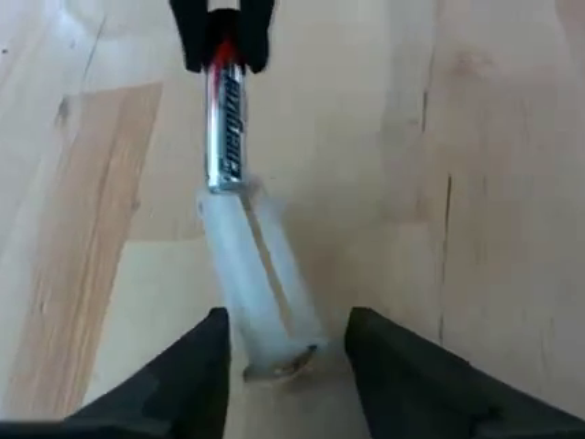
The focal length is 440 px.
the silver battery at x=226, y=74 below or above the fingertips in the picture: above
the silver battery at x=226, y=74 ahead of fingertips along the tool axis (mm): 14
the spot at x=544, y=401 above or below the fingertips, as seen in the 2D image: below
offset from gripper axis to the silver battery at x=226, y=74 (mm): 16 to the left, then 59 up
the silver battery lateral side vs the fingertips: left
